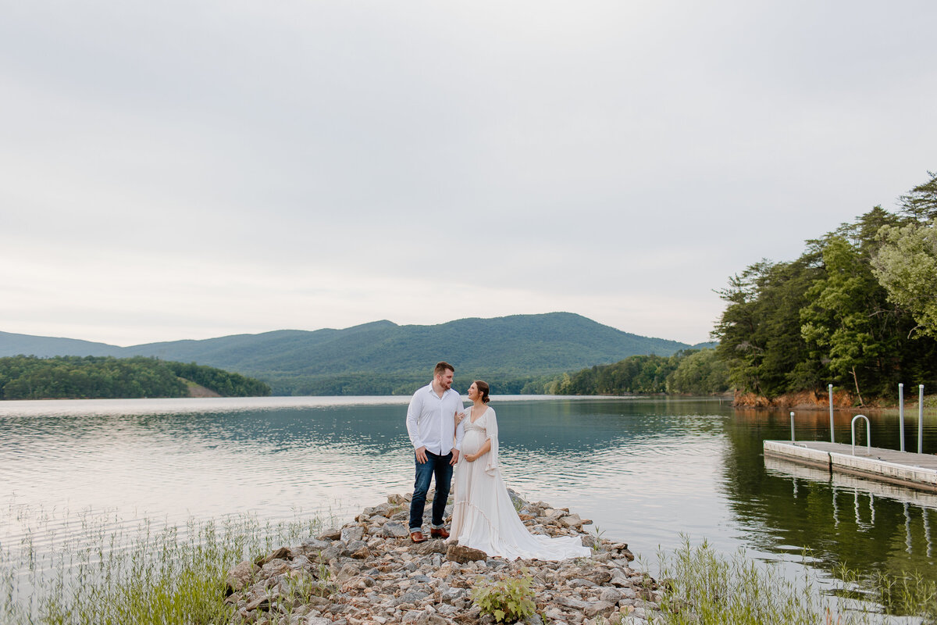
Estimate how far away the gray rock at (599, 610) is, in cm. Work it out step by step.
Endpoints: (583, 611), (615, 606)
True size ≈ 39.8 cm
Size in pixels = sqrt((615 - 583)^2 + (611 - 606)^2) = 32 px
Focal length ≈ 600 px
Depth = focal length * true size / size in pixels = 600 * 39.8 / 32 = 746.2 cm
